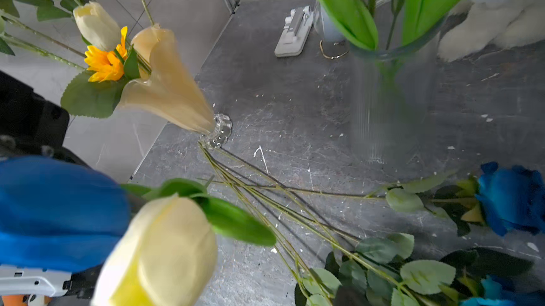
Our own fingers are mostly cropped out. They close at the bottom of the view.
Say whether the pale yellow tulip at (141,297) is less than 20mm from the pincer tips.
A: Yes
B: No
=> B
